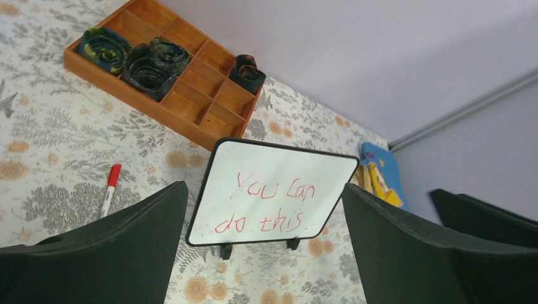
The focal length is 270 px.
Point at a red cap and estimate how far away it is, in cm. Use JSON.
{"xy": [117, 168], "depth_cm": 45.9}
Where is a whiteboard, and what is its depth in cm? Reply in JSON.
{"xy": [271, 189], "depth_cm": 46.9}
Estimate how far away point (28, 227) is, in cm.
37.2
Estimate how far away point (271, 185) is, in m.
0.46
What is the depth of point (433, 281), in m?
0.07
